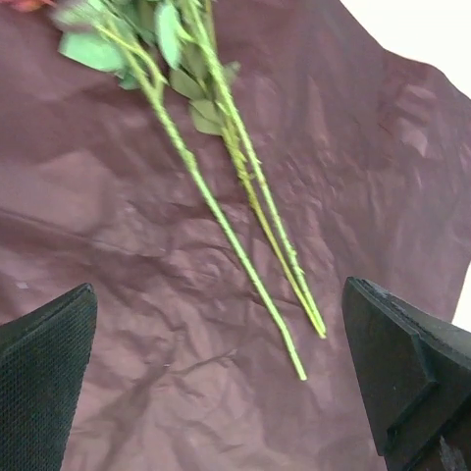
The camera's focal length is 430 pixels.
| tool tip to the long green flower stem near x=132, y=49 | 16.3 centimetres. |
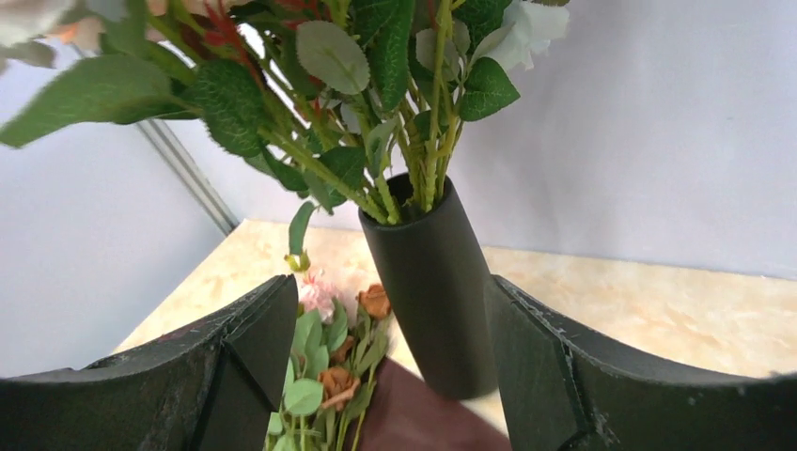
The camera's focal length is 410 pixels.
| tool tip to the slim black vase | 15.5 centimetres. |
